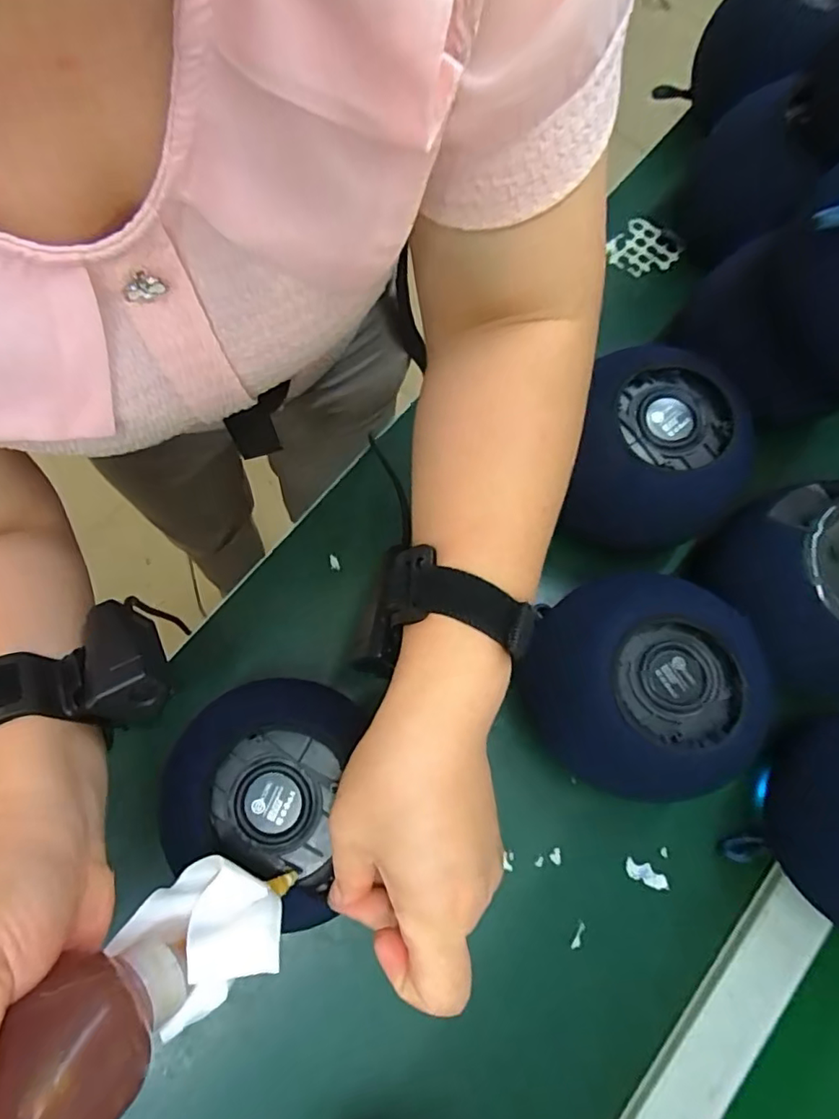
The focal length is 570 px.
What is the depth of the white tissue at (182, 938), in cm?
24.3
